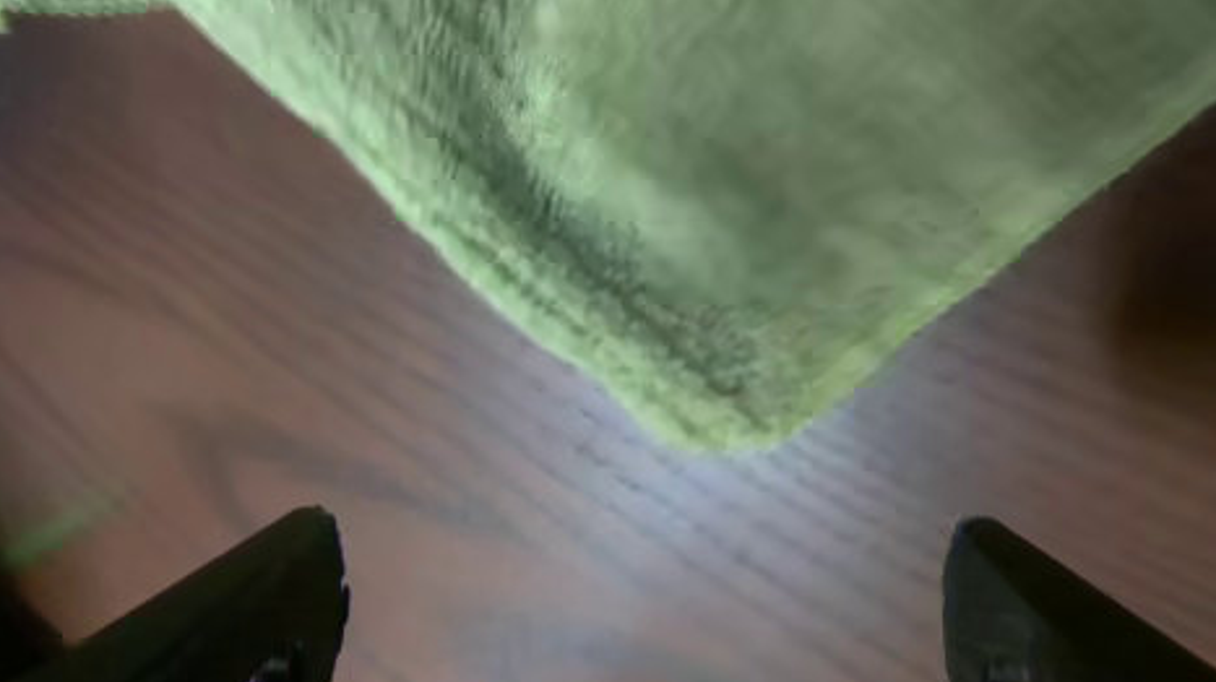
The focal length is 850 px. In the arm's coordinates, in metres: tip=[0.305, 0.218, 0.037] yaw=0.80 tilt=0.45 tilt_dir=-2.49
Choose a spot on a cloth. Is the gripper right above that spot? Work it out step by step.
Cloth: pixel (673, 66)
Spot straight below the gripper: (758, 407)
Gap right in the picture ≈ -0.013 m
Gap up in the picture ≈ 0.052 m
Picture right, in the arm's axes = (cos(yaw), sin(yaw)) = (cos(0.80), sin(0.80)) = (0.697, 0.717)
Picture up, in the arm's axes = (-sin(yaw), cos(yaw)) = (-0.717, 0.697)
Move = gap right * picture right + gap up * picture up = -0.013 * (0.697, 0.717) + 0.052 * (-0.717, 0.697) = (-0.046, 0.027) m
Goal = tip + move = (0.305, 0.218) + (-0.046, 0.027) = (0.259, 0.245) m
Distance to move = sqrt((-0.046)^2 + 0.027^2) = 0.053 m
Lined up (within 0.02 m)? 0.053 >= 0.02, so no
